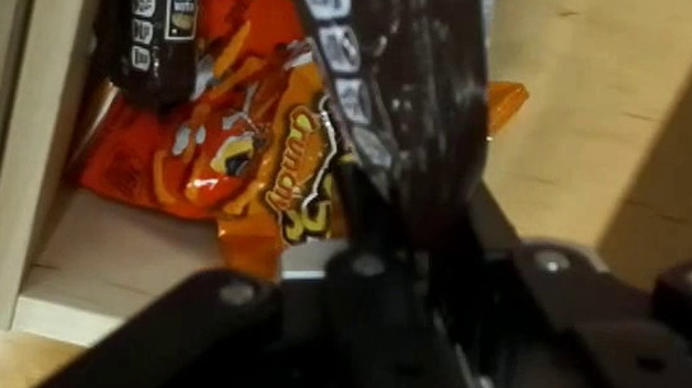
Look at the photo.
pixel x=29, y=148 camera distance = 9 inches
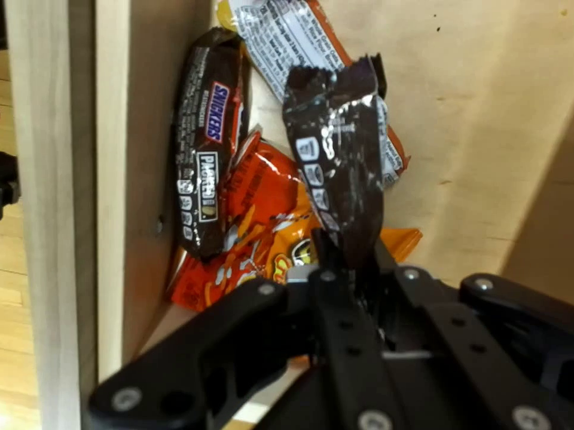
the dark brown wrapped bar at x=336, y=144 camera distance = 5 inches
